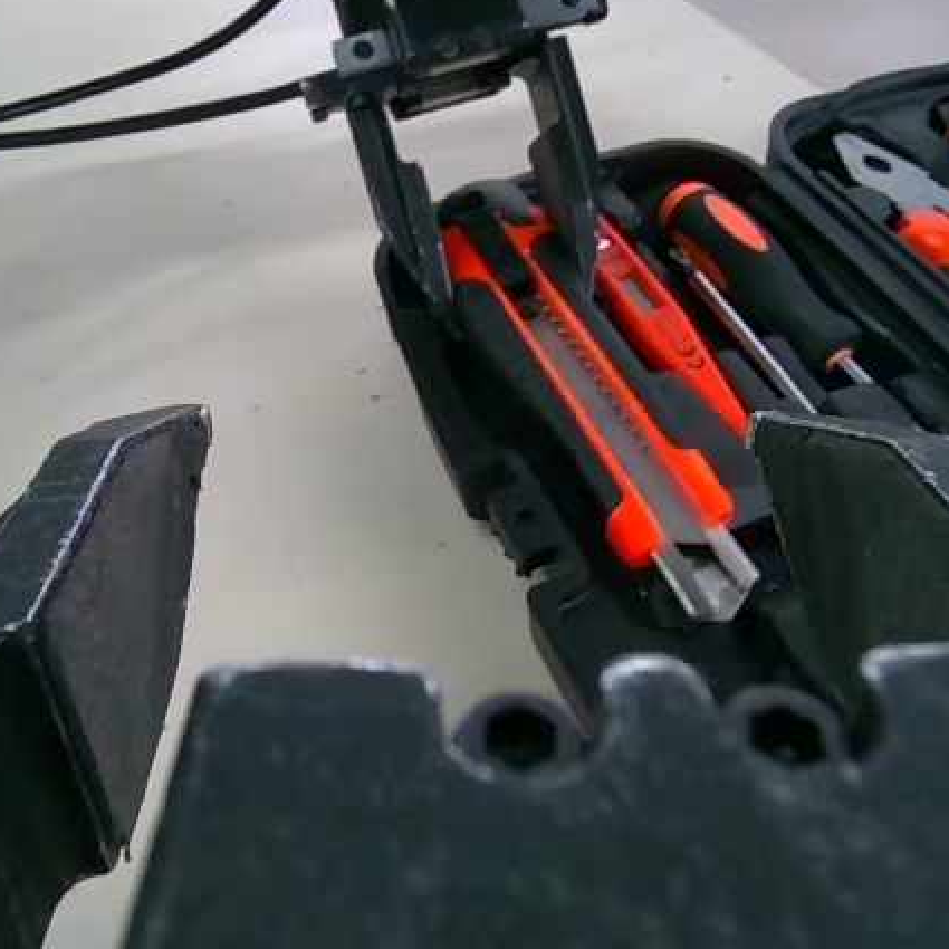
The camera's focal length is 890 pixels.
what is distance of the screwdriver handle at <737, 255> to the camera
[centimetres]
The camera is 27.5 centimetres from the screwdriver handle at <737, 255>.

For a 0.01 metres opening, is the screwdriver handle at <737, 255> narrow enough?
no

